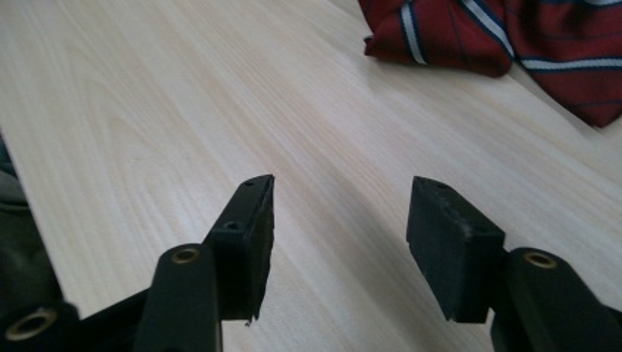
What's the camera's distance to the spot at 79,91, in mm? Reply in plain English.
The depth of the spot at 79,91 is 213 millimetres.

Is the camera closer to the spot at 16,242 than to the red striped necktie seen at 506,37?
No

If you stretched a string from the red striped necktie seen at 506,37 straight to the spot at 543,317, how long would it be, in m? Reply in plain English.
The straight-line distance between the red striped necktie seen at 506,37 and the spot at 543,317 is 0.139 metres.

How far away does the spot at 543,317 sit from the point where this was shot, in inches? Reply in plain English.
The camera is separated from the spot at 543,317 by 2.0 inches.

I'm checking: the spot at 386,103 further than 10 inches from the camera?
No

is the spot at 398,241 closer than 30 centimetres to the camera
Yes

